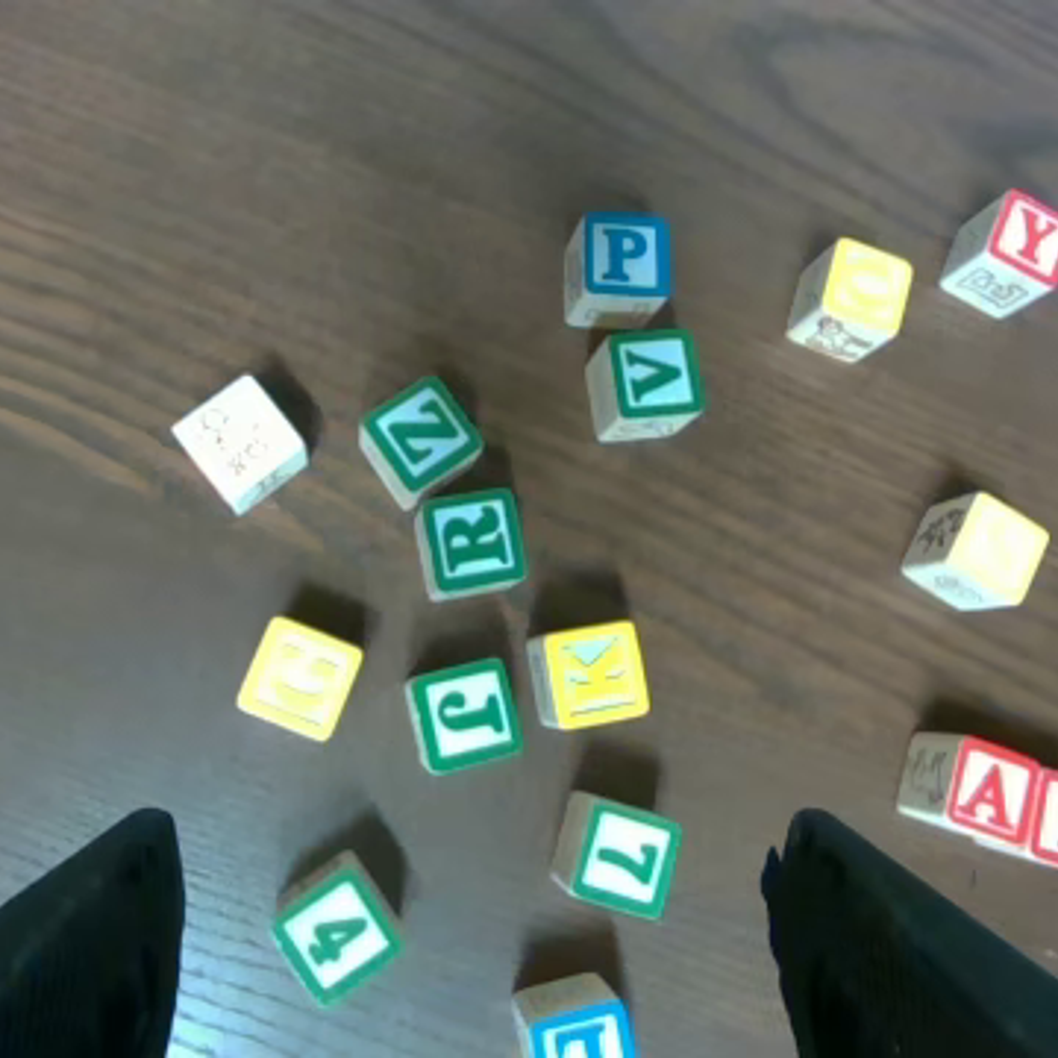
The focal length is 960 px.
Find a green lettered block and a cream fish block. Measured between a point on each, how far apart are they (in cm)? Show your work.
Green lettered block: pixel (459, 700), depth ≈ 29.4 cm
Cream fish block: pixel (977, 548), depth ≈ 32.4 cm
Offset across the image ≈ 18.2 cm
Depth offset = 32.4 − 29.4 = 3.0 cm
Total distance = √(offset across the image² + depth offset²) = √(18.2² + 3.0²) = 18.4 cm
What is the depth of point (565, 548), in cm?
33.7
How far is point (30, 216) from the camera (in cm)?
33.2
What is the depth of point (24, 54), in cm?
34.2
